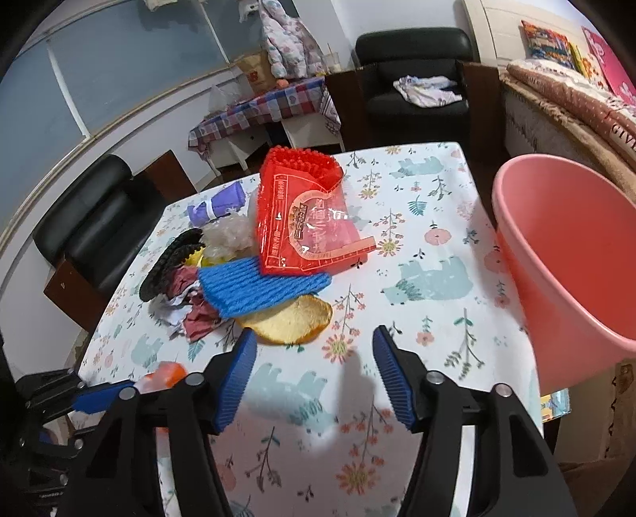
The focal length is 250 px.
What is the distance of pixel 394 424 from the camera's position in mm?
109

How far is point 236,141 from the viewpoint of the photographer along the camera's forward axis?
1.683 metres

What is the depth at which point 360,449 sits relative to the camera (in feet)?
0.345

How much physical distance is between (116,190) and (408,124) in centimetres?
170.7

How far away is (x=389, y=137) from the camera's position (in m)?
1.153

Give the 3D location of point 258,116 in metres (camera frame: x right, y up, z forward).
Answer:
(-0.384, 1.020, 1.365)

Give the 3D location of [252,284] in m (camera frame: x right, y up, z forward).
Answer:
(-0.043, -0.010, 0.162)

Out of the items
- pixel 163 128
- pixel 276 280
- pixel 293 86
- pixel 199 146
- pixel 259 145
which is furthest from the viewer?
pixel 259 145

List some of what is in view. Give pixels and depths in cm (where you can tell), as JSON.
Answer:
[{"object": "pink basin", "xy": [564, 254]}, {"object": "bag", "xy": [163, 376], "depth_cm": 11.4}]

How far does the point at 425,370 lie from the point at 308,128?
1.595 m

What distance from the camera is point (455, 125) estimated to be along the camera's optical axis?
0.894 metres

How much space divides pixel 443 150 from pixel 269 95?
1.412 m

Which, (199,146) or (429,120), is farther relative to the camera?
(199,146)

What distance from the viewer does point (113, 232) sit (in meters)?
1.047

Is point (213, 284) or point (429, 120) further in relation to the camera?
point (429, 120)

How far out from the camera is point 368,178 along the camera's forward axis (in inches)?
10.62

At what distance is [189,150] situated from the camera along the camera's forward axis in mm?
1720

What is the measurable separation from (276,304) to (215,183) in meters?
2.096
